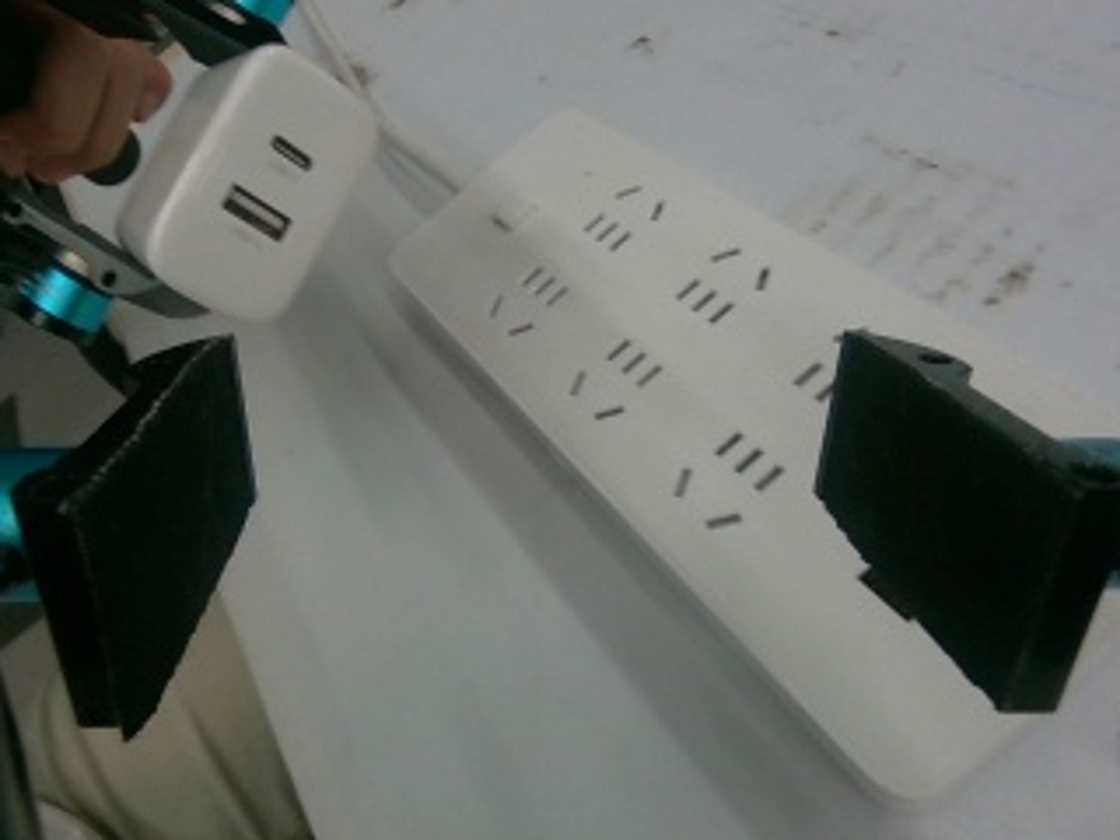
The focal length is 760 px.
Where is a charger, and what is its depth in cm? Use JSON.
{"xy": [267, 145], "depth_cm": 13.5}
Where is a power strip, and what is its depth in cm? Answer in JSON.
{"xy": [649, 313], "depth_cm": 20.9}
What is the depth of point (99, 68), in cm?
22.1
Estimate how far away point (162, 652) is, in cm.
8.4
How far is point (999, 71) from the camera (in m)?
0.236
